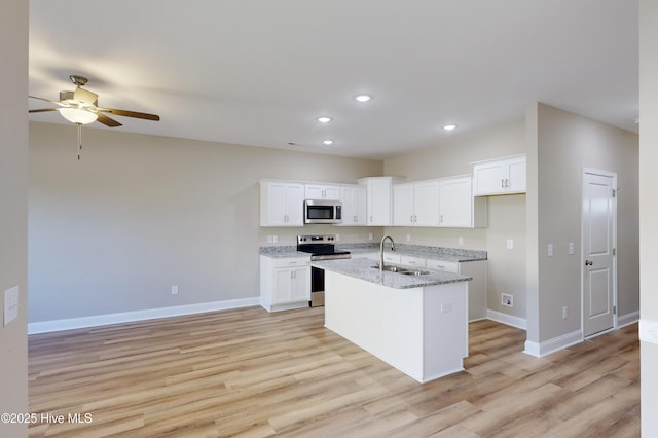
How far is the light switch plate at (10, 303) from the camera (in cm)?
122.2
